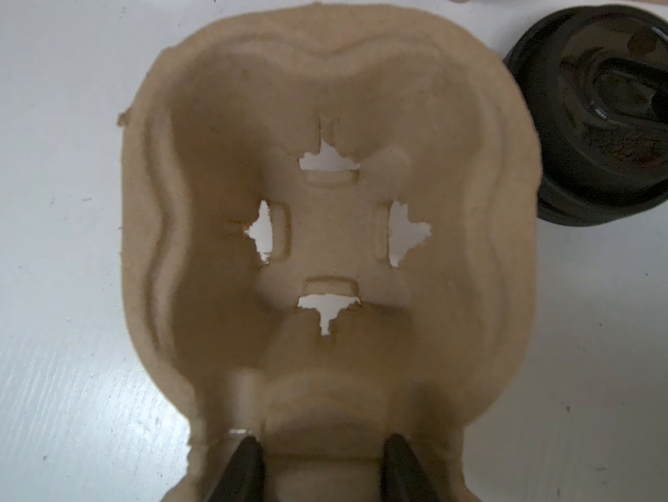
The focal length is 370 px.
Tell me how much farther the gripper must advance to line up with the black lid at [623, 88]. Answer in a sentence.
Along the gripper's pointing direction, the black lid at [623, 88] lies ahead of the fingertips by 10.2 cm.
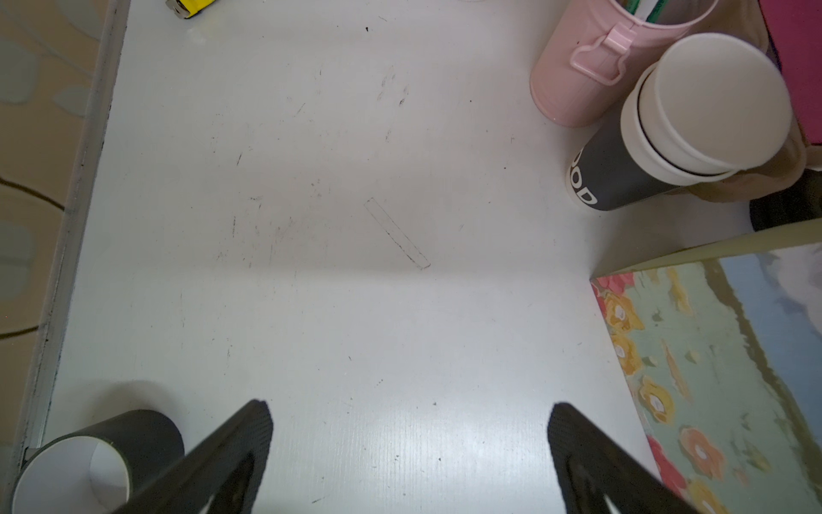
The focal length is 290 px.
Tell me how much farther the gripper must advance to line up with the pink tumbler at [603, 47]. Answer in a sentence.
Along the gripper's pointing direction, the pink tumbler at [603, 47] lies ahead of the fingertips by 21.1 cm.
